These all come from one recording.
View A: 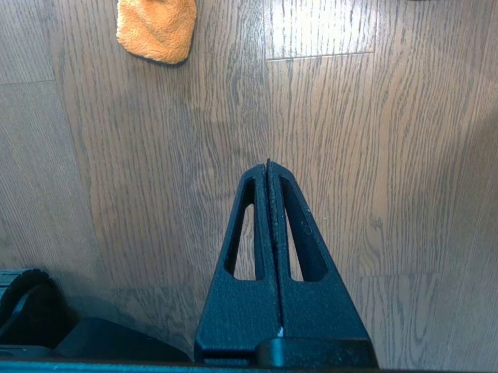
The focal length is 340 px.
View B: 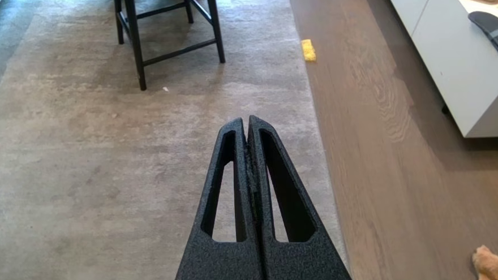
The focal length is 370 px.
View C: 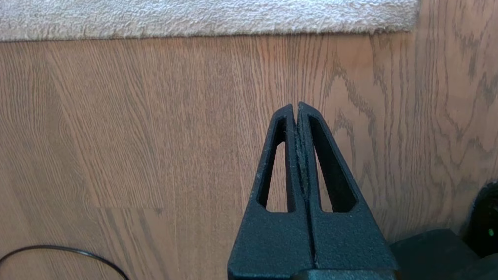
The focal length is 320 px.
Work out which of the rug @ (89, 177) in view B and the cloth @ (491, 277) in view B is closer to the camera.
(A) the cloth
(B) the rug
(A) the cloth
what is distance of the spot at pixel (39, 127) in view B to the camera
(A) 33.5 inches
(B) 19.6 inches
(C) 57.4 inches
(C) 57.4 inches
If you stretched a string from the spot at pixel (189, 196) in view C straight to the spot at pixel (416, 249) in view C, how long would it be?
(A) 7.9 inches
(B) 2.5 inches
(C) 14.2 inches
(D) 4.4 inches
(C) 14.2 inches
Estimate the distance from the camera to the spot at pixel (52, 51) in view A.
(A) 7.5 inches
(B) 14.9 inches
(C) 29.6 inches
(B) 14.9 inches
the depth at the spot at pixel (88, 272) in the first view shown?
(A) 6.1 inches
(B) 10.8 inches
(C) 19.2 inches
(C) 19.2 inches
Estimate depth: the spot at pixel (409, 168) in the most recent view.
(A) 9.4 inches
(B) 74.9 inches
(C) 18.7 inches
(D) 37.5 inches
(C) 18.7 inches
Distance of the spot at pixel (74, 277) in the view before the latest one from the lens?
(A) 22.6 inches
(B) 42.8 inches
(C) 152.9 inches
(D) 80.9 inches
(B) 42.8 inches
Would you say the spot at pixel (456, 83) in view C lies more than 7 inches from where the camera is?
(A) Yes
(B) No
(A) Yes
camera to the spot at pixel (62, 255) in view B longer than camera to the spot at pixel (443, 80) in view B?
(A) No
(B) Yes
(A) No
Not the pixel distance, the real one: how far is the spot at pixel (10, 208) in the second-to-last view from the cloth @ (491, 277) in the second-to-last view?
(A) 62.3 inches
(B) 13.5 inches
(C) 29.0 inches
(A) 62.3 inches
